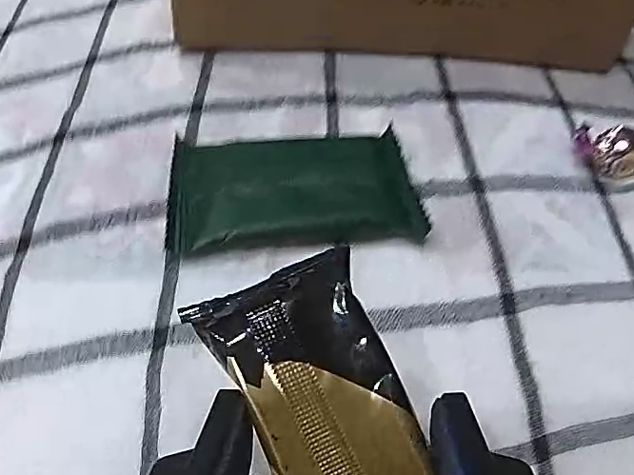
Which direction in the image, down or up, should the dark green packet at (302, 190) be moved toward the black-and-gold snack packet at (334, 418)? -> down
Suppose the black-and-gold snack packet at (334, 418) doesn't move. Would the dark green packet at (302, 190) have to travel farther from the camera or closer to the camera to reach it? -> closer
